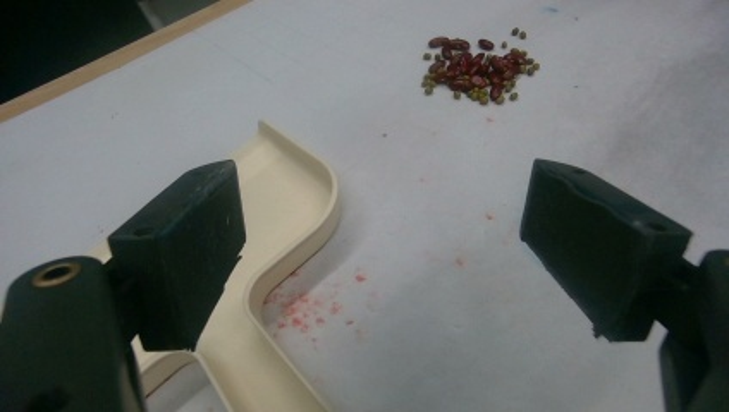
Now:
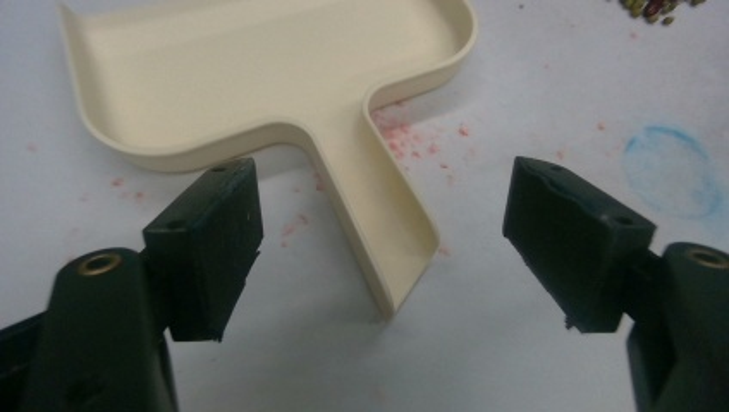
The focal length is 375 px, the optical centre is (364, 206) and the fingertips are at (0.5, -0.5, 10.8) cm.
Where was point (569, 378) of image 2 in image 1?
out of view
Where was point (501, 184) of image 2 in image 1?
[411, 317]
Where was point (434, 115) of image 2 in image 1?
[329, 272]
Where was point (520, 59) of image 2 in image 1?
[395, 183]
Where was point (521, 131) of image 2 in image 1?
[415, 253]
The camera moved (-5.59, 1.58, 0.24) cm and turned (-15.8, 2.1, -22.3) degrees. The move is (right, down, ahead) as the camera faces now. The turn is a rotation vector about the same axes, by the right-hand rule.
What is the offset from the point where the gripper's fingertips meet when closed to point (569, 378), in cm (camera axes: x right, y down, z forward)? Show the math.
Match in image 1: out of view, so can't triangulate
Depth by eye ≈ 13.1 cm
Right of the camera ≈ 7.3 cm
Down from the camera ≈ 6.1 cm
Offset = (right, down, depth) - fingertips = (7.3, 6.1, 13.1) - (0.5, -0.5, 10.8) = (6.8, 6.6, 2.3) cm
Is that point where the fingertips would close? no
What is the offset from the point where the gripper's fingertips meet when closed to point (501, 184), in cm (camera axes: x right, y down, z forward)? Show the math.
Match in image 1: (411, 317)
Lens distortion: small
Without the rotation = (411, 317) rotated by (15.8, -2.1, 22.3) degrees = (371, 219)
Parallax in x = 371 - 501 = -130 px
Pixels from centre = 371 - 364 = 7 px
Depth = (focal length * move right - pixels from centre * move ahead) / parallax = (375 * (-5.59) - 7 * 0.24) / (-130) = (-2096.25 - 1.68) / (-130) = -2097.93 / (-130) = 16.1 cm
Right of the camera = (x - centre x) * depth / focal length = (501 - 364) * 16.1 / 375 = 5.9 cm
Down from the camera = (y - centre y) * depth / focal length = (184 - 206) * 16.1 / 375 = -0.9 cm
Offset = (right, down, depth) - fingertips = (5.9, -0.9, 16.1) - (0.5, -0.5, 10.8) = (5.4, -0.4, 5.3) cm
Is that point where the fingertips would close? no
